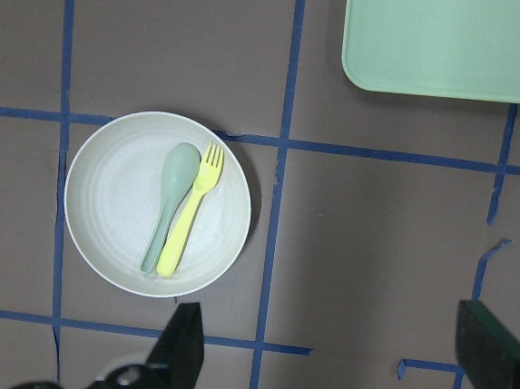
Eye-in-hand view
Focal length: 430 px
Q: Because of the round off-white plate at (112, 188), which side of the frame is the risky lane, right or left?
A: Left.
Q: If the camera swivels sideways, in which direction, right or left, does the round off-white plate at (112, 188) get centred before it is lost?
A: Left.
